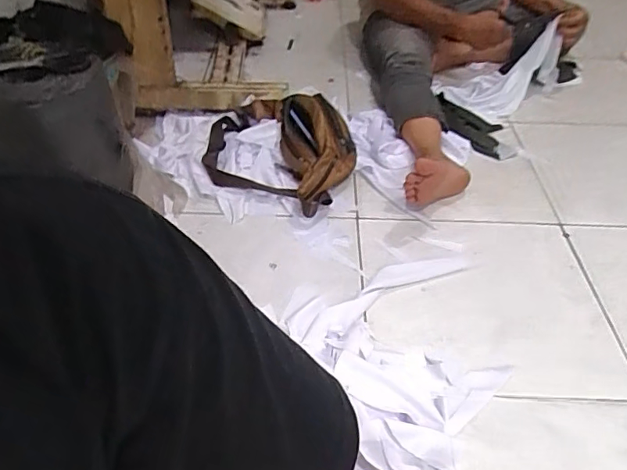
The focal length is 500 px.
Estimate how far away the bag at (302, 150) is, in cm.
105.8
